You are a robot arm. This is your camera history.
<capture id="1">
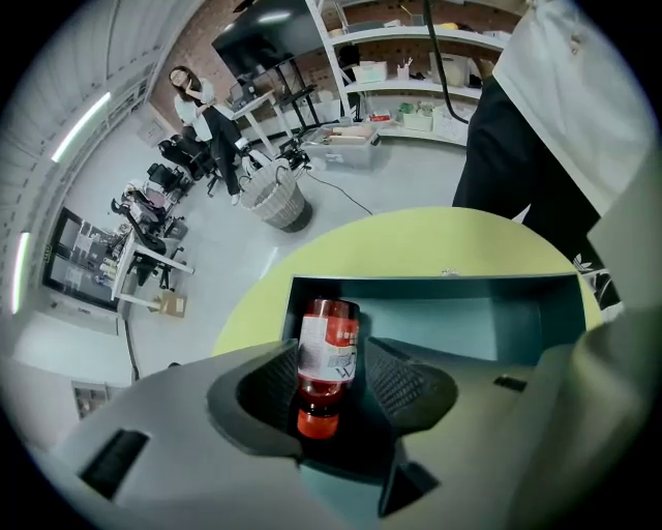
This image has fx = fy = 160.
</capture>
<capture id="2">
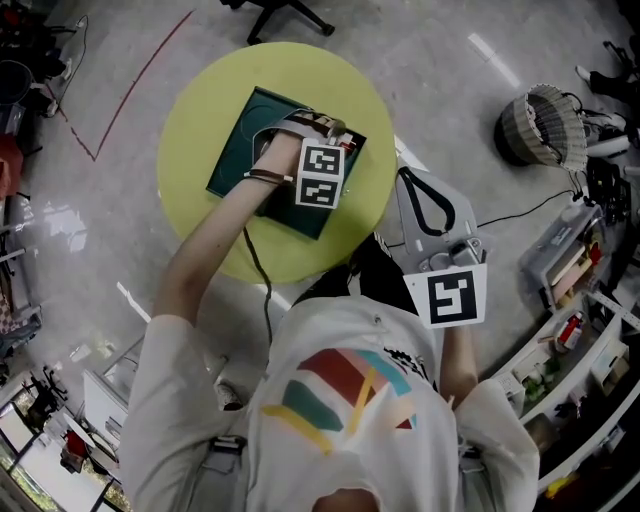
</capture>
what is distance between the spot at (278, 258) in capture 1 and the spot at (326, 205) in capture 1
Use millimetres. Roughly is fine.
about 537 mm
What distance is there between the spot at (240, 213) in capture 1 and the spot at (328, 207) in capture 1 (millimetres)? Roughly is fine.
about 1049 mm
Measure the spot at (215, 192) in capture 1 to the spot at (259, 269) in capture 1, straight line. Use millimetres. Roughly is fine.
about 1964 mm
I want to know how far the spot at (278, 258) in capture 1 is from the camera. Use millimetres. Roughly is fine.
about 1128 mm
